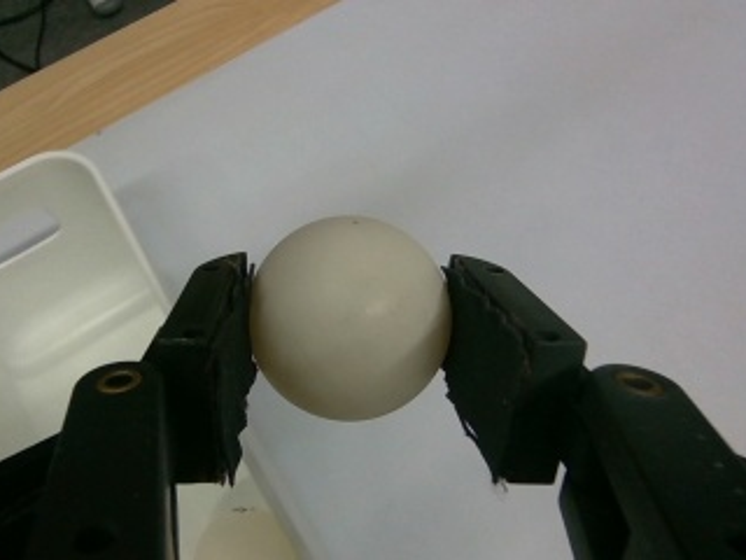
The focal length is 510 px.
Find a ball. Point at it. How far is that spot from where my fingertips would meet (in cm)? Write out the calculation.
Where the fingertips would meet: at (343, 314), depth: about 11.4 cm
Ball: at (350, 309), depth: about 8.7 cm
Forward = object depth - fingertip depth = 8.7 - 11.4 = -2.7 cm
Right of the fingertips: about -0.1 cm
Down from the fingertips: about -0.3 cm
Total distance = sqrt(forward^2 + right^2 + down^2) = sqrt((-2.7)^2 + (-0.1)^2 + (-0.3)^2) = 2.7 cm
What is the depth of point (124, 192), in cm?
29.5
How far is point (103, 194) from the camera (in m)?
0.188
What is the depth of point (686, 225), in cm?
26.5
